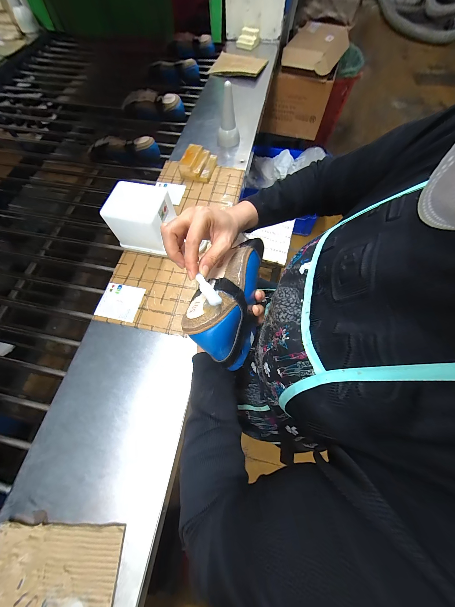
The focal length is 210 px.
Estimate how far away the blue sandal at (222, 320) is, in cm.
28.3
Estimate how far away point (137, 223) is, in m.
0.391
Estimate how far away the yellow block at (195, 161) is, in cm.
56.2
